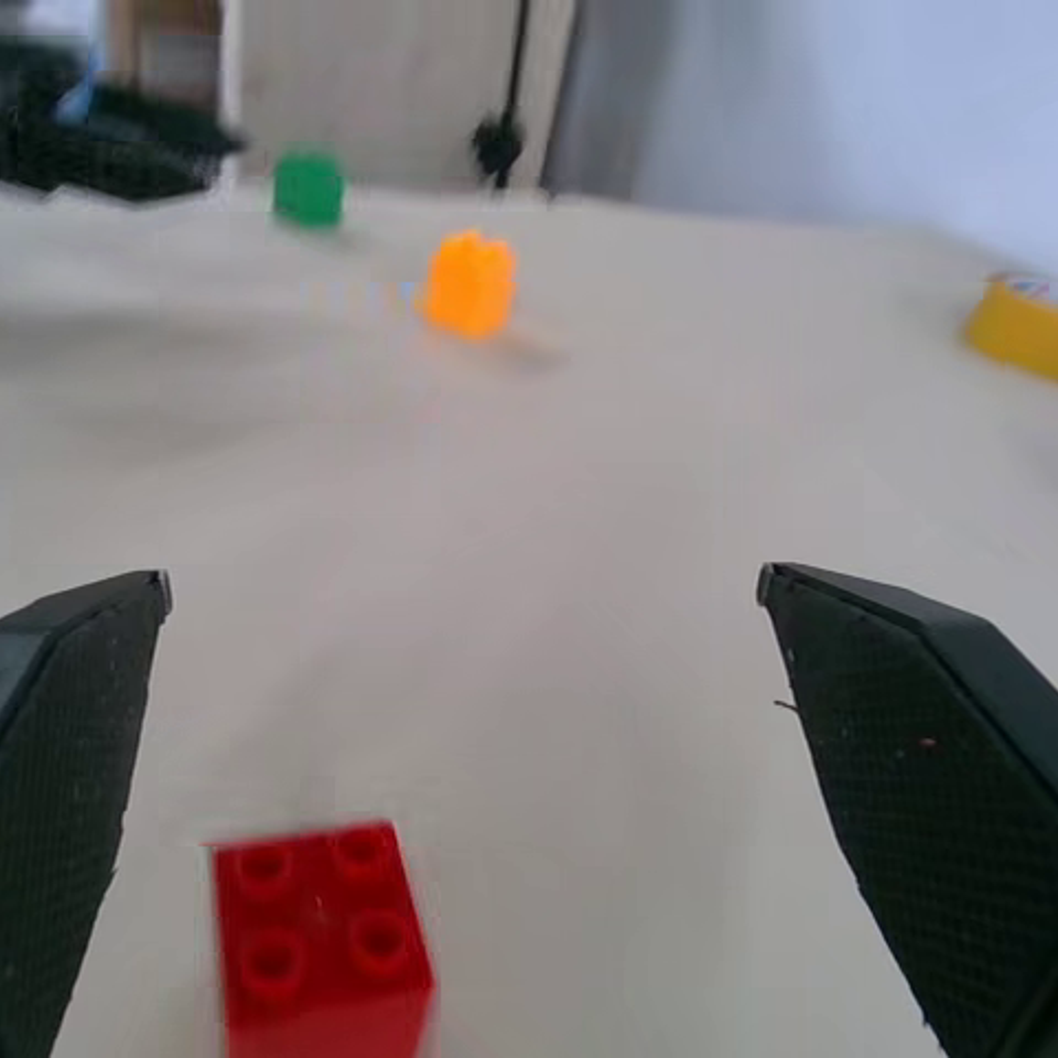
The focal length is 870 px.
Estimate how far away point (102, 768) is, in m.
0.081
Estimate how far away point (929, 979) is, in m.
0.071
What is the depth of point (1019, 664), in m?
0.071
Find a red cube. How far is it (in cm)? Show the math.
Position in the image: (325, 966)
Endpoints: (220, 952), (425, 937)
Apparent size = sqrt((425 - 220)^2 + (952 - 937)^2) = 206 px
Actual size ≈ 3.0 cm
Distance = focal length * actual size / apparent size = 870 * 3.0 / 206 = 12.7 cm
